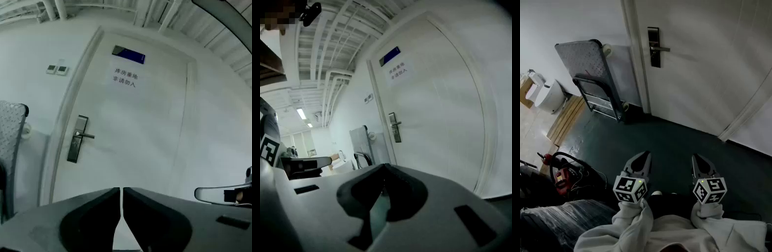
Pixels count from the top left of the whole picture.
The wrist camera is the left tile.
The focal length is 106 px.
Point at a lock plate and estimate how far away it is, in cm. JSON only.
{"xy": [78, 140], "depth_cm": 69.7}
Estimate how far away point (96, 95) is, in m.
0.732
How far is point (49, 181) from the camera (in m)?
0.667
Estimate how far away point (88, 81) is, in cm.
73.0
